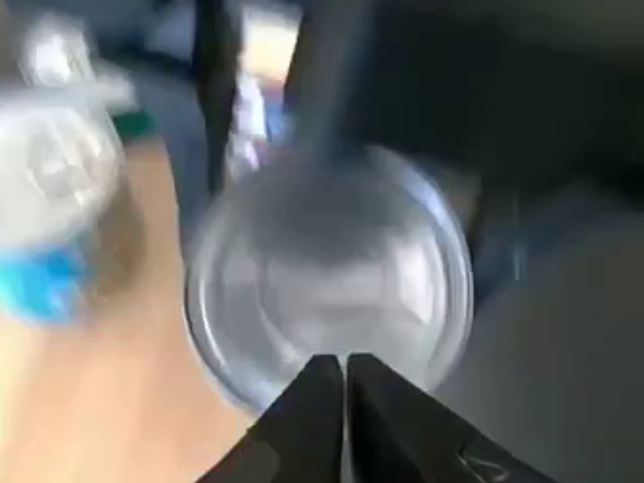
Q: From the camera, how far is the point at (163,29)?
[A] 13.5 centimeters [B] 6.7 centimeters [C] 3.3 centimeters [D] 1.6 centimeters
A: A
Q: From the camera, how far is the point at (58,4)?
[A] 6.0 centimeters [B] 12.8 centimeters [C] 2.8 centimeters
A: B
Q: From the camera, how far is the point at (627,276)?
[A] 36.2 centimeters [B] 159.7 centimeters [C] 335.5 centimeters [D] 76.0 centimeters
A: A
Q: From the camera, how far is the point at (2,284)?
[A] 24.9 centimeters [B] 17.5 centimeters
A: A
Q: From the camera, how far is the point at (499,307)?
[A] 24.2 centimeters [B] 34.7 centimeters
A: B
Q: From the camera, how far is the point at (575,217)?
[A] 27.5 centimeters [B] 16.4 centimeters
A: B
